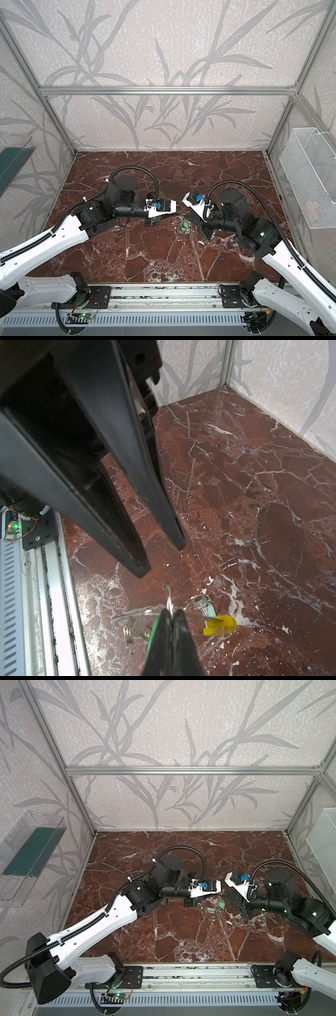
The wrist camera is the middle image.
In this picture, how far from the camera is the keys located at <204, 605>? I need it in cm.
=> Roughly 33.6 cm.
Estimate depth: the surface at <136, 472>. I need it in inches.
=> Roughly 2.8 in.
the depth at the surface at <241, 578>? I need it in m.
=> Roughly 0.361 m.
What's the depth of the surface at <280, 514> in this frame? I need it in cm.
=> Roughly 43.3 cm.
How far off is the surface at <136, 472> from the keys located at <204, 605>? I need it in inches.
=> Roughly 12.9 in.
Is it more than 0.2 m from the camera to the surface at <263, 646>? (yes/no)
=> Yes.
